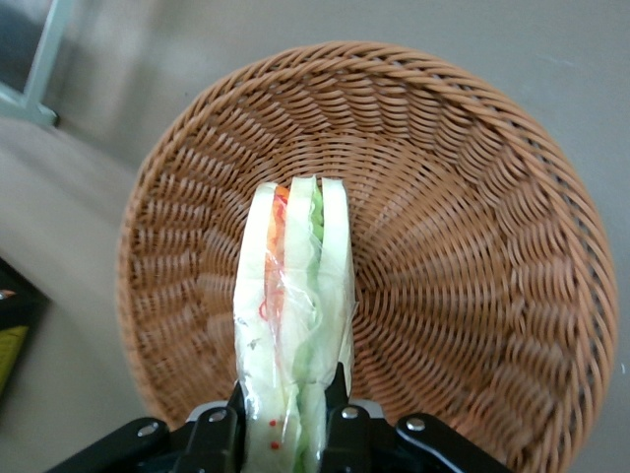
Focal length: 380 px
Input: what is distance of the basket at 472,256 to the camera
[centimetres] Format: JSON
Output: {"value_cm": 23.6}
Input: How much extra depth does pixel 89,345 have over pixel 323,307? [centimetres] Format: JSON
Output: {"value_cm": 21.4}
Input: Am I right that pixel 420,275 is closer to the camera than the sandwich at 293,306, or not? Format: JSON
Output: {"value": false}
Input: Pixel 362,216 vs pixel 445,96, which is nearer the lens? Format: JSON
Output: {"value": "pixel 445,96"}
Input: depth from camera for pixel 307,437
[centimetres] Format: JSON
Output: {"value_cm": 11.5}
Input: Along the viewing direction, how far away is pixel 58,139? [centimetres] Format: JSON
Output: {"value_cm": 34.4}
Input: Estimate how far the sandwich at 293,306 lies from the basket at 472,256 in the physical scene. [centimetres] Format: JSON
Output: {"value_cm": 14.7}
